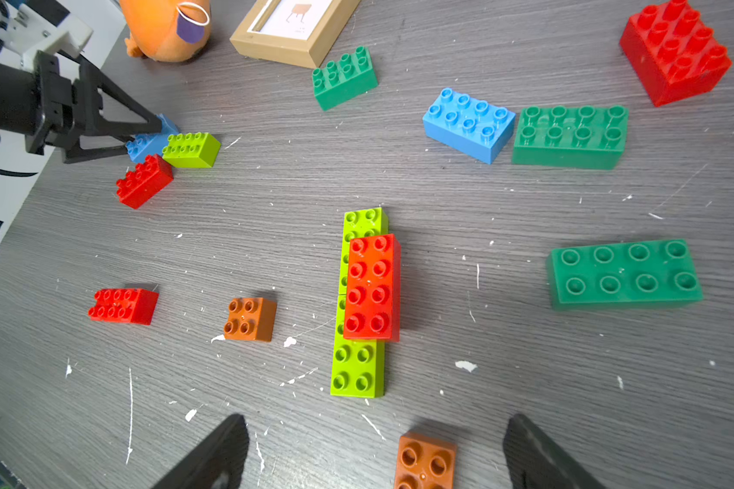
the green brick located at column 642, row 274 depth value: 15cm.
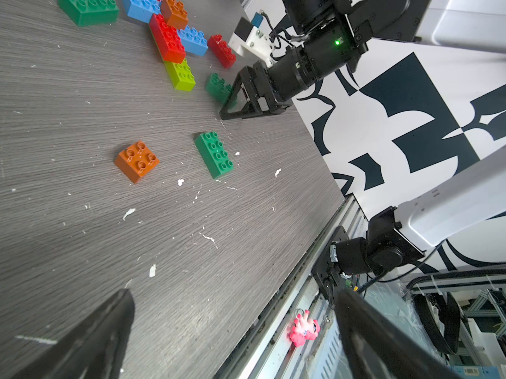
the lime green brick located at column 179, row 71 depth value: 34cm.
